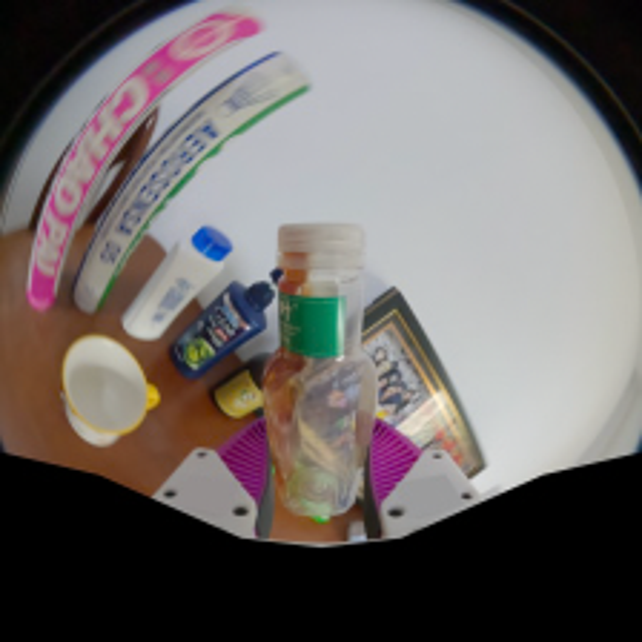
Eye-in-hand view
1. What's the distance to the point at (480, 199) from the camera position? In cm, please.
It's 39.5 cm away.
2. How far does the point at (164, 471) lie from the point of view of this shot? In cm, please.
It's roughly 21.6 cm from the lens.
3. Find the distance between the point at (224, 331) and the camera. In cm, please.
Looks like 31.4 cm.
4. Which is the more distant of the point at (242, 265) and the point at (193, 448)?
It would be the point at (242, 265).
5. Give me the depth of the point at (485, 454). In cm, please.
It's 55.3 cm away.
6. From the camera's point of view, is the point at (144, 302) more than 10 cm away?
yes
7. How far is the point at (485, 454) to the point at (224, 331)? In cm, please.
Just about 78.1 cm.
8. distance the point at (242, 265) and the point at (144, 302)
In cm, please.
Around 23.2 cm.
